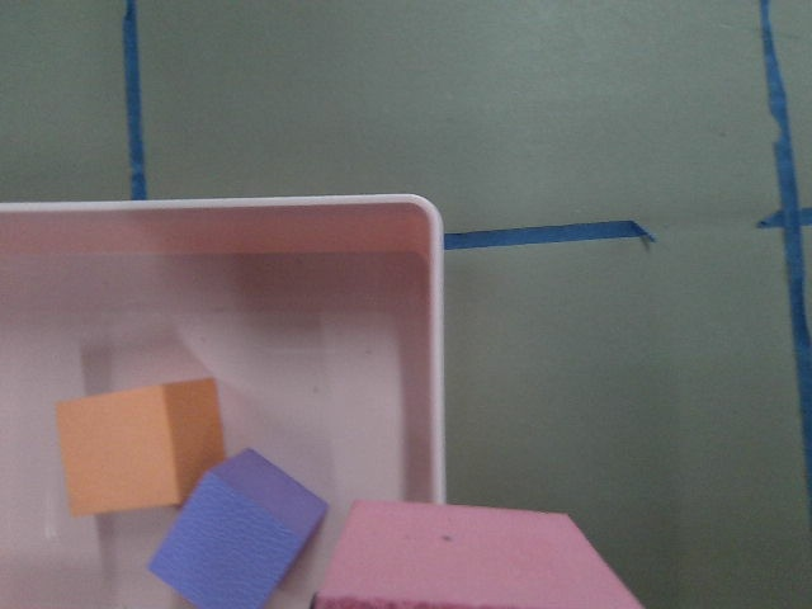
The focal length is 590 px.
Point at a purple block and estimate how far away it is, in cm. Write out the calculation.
Pixel: (246, 520)
Edges: (188, 502), (286, 571)
Size in the image = √((286 - 188)² + (571 - 502)²) = 120 px
Actual size ≈ 6.1 cm
Distance = focal length · actual size / size in the image = 590 · 6.1 / 120 = 30.0 cm
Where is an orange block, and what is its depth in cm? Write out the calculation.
Pixel: (140, 447)
Edges: (134, 389), (151, 505)
Size in the image = √((151 - 134)² + (505 - 389)²) = 117 px
Actual size ≈ 6.0 cm
Distance = focal length · actual size / size in the image = 590 · 6.0 / 117 = 30.3 cm
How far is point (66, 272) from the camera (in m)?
0.377
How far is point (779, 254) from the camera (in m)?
0.341
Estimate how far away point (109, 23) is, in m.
0.386
